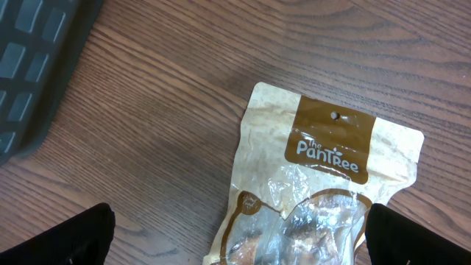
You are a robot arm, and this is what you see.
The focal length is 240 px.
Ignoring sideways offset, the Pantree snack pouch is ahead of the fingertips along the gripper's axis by 9.8 centimeters.
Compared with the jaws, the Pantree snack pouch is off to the right.
